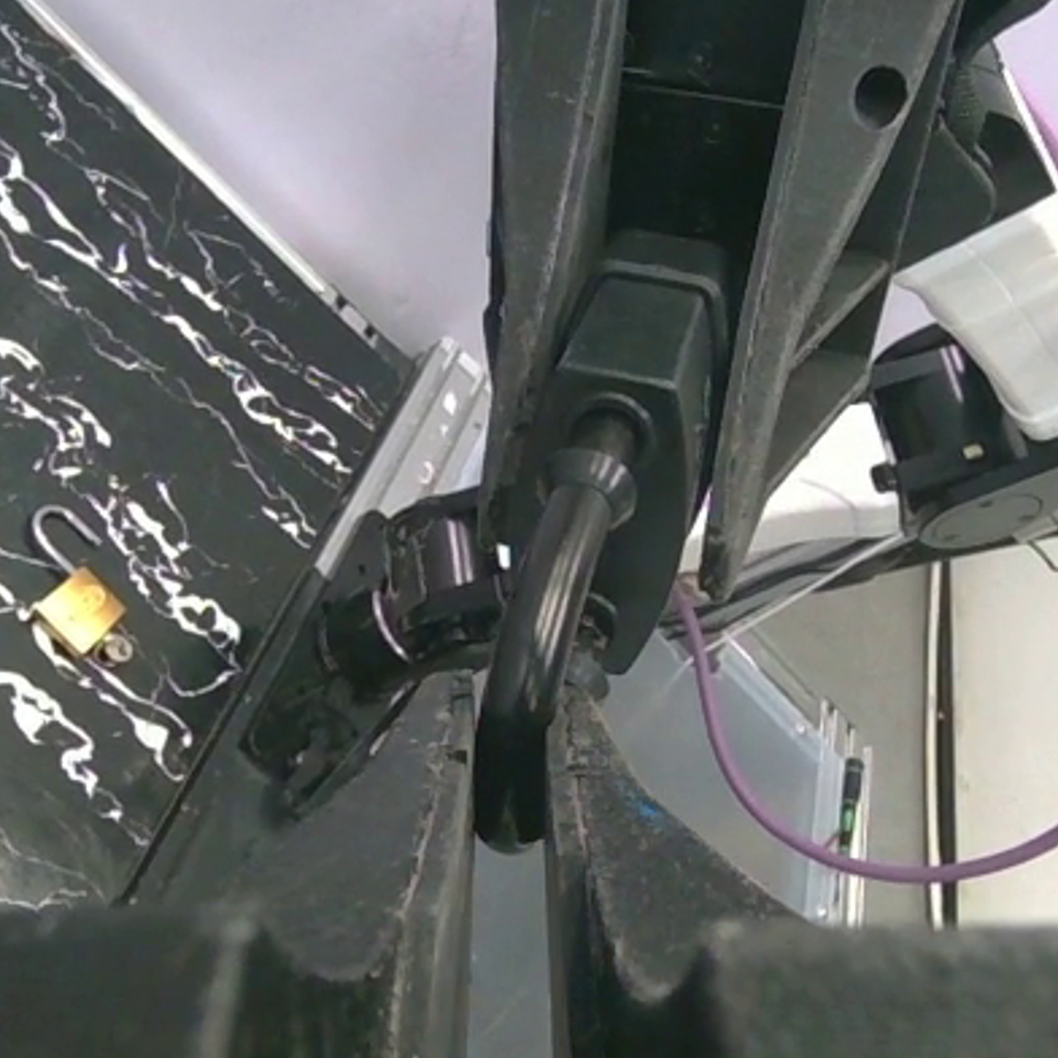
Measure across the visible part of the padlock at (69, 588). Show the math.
Actual size ≈ 8.0 cm
Opposite edges: (41, 511), (94, 656)
Apparent size = √((94 - 41)² + (656 - 511)²) = 154 px
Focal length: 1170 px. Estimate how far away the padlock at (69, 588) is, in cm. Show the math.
Distance = focal length × actual size / apparent size = 1170 × 8.0 / 154 = 60.8 cm
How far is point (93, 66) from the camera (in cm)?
73.2
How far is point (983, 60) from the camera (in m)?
0.31
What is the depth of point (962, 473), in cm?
51.8
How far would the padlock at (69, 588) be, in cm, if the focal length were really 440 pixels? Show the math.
Distance = focal length × actual size / apparent size = 440 × 8.0 / 154 = 22.9 cm
